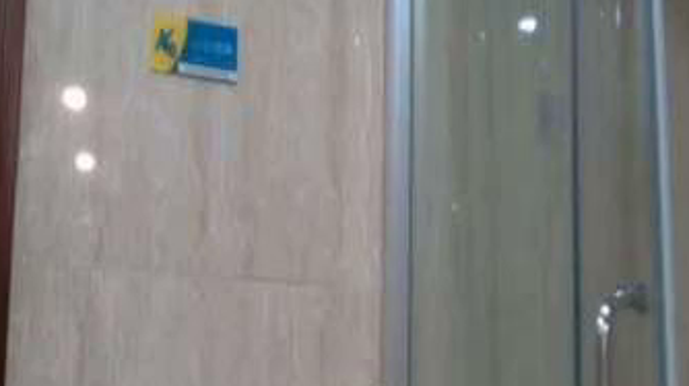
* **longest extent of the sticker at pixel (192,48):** 4.5 inches
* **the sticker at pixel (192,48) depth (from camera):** 36.4 inches
